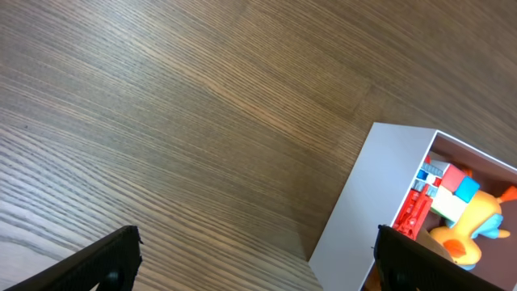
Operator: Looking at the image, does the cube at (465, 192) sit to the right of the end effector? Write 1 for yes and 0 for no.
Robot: 1
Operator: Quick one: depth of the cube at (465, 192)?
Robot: around 281 mm
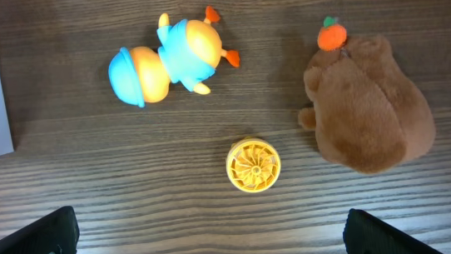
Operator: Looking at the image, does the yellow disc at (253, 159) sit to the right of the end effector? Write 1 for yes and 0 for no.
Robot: 1
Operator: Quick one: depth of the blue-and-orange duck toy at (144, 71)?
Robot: around 226 mm
